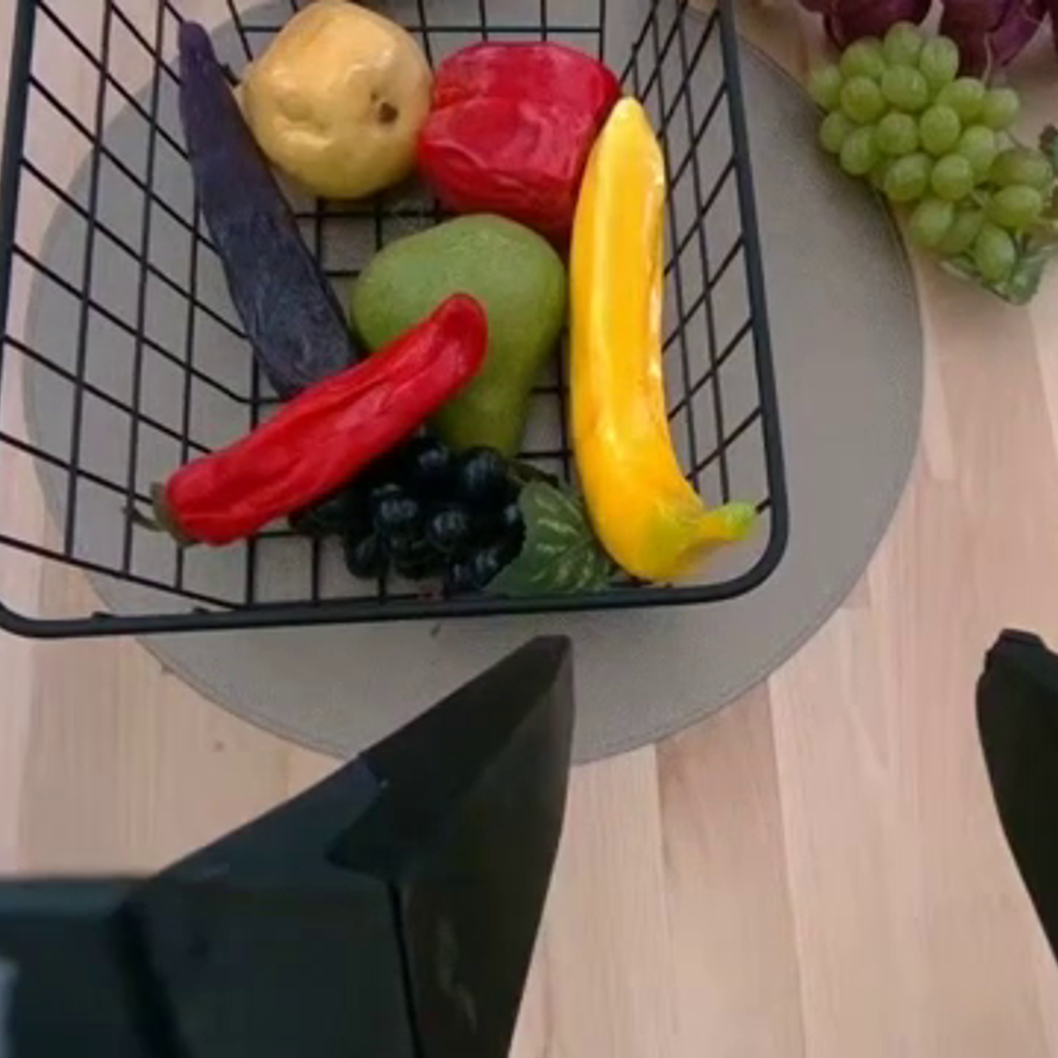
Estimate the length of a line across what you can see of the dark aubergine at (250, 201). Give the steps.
Real span: about 3.1 cm
Edge pixels: (204, 224), (278, 188)
Span in the image = sqrt((278 - 204)^2 + (224 - 188)^2) = 82 px
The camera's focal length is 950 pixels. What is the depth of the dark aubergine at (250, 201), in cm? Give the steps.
Depth = focal length * real span / span in the image = 950 * 3.1 / 82 = 35.9 cm
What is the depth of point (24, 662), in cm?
35.6
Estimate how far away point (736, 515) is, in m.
0.29
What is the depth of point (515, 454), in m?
0.38
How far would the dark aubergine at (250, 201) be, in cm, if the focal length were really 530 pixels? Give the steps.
Depth = focal length * real span / span in the image = 530 * 3.1 / 82 = 20.0 cm
